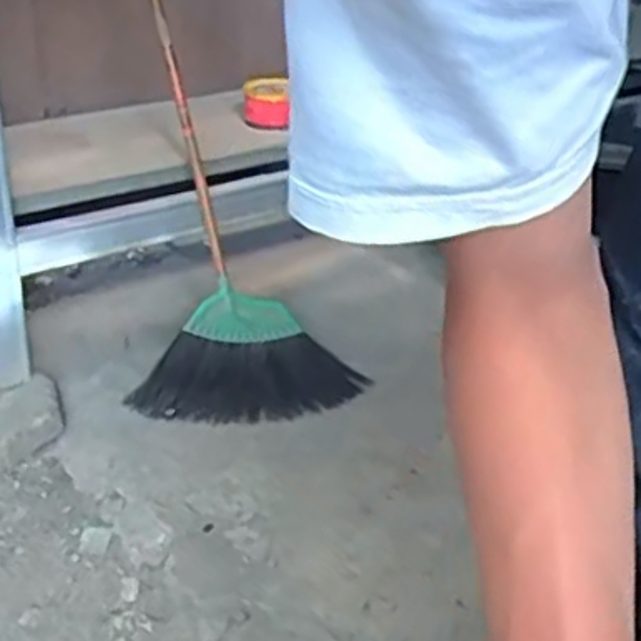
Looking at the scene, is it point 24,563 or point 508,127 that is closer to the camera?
point 508,127

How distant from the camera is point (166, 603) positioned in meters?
1.365

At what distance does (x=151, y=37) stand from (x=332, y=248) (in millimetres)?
576

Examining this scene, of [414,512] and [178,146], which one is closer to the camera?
[414,512]

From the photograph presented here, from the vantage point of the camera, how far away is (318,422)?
1690mm

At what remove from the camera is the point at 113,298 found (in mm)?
1998

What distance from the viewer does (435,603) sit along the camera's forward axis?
1337mm

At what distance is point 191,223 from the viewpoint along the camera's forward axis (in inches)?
70.47

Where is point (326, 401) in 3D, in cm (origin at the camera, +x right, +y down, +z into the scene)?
(1.0, 14.2, 173.3)

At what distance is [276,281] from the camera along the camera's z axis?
6.727ft

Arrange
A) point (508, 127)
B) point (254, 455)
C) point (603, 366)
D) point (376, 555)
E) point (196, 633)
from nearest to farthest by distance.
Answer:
point (508, 127)
point (603, 366)
point (196, 633)
point (376, 555)
point (254, 455)

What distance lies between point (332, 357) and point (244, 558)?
0.490 meters

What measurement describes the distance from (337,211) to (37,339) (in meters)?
1.537

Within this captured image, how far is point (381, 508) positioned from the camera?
4.983 ft

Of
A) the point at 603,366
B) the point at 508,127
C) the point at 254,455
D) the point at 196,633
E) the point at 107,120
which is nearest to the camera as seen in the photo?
the point at 508,127

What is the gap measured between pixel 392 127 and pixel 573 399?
0.144 metres

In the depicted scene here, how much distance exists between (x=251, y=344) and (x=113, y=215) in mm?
334

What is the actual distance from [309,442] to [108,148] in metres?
0.647

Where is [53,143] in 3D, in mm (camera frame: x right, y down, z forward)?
(-464, -308, 1679)

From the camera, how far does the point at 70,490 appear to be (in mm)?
1548

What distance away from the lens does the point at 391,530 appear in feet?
4.845

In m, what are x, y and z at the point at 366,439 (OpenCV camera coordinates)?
(0.076, 0.200, 1.653)
